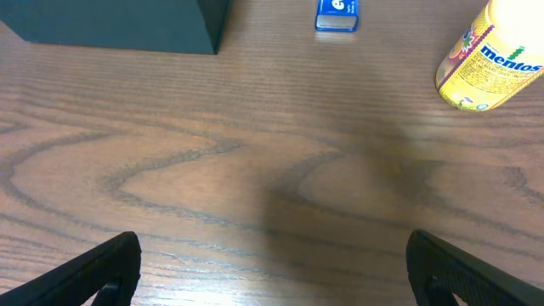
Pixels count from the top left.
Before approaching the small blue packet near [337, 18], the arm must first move 60 mm right and 78 mm up.
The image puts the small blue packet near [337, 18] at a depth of 251 mm.
